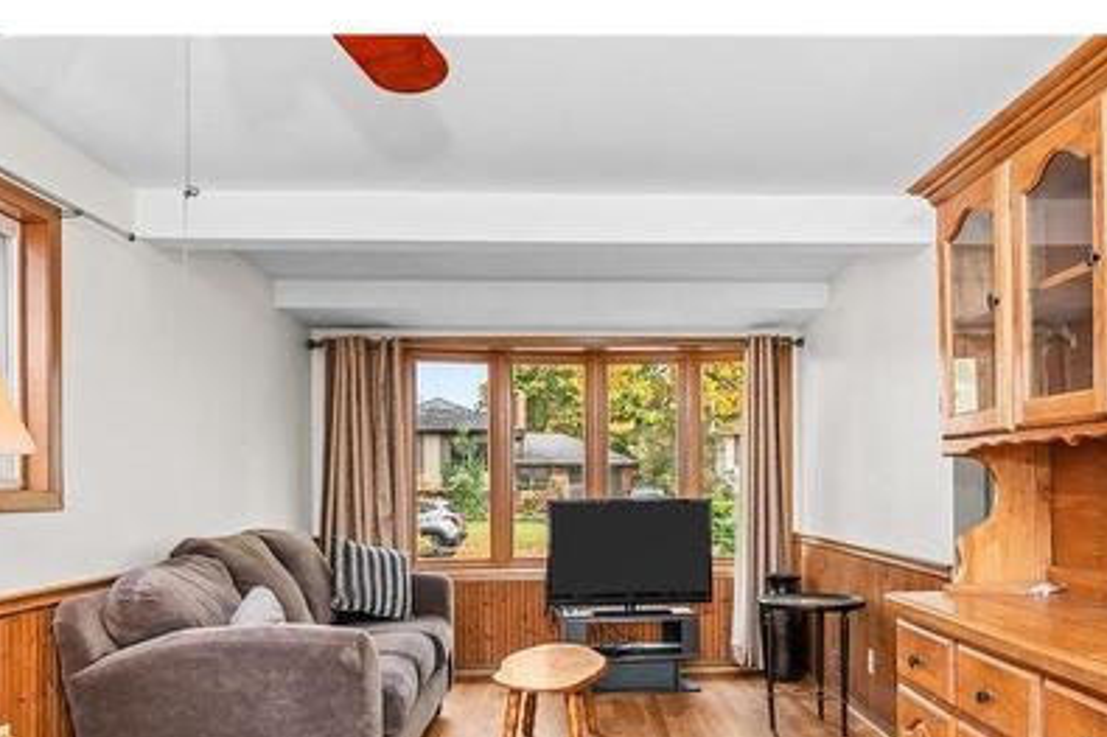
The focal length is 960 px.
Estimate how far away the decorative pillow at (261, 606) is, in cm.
368.3
